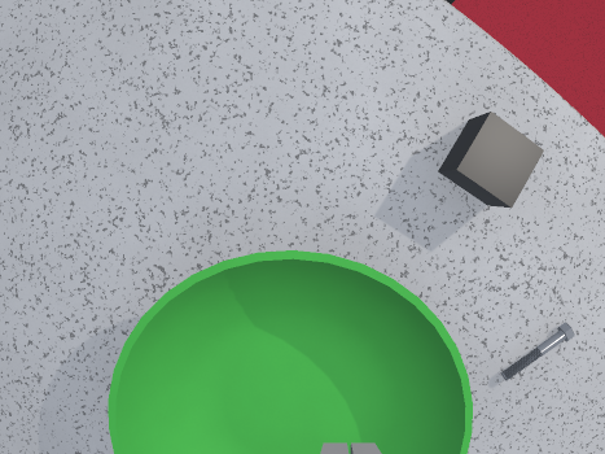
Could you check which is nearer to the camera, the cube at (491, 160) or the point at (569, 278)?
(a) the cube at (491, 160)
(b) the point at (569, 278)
a
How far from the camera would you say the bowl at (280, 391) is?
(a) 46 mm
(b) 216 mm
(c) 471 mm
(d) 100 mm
b
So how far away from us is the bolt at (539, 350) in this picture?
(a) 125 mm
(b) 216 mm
b
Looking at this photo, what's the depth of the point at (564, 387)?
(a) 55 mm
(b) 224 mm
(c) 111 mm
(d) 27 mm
b
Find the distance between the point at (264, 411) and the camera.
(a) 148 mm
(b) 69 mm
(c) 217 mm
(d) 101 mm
c
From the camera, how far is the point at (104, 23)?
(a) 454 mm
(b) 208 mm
b
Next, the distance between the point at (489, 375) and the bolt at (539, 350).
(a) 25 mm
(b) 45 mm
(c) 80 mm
a
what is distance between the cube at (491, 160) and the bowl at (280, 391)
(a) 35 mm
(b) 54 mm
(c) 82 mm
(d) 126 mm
d
